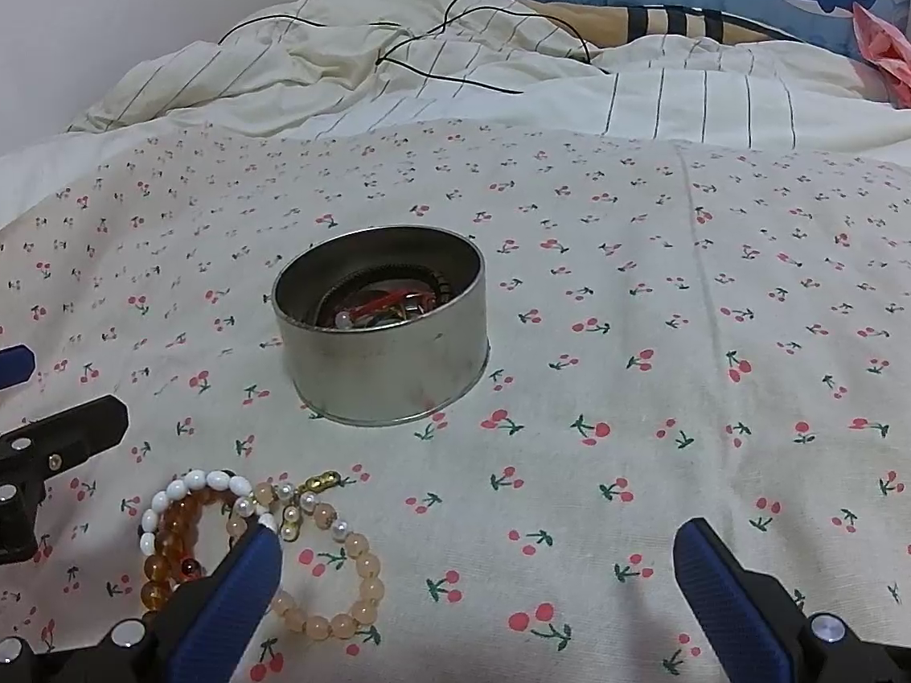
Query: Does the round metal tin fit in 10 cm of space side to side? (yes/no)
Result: yes
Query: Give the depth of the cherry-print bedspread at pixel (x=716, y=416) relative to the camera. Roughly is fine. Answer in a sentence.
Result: Its depth is about 17 cm.
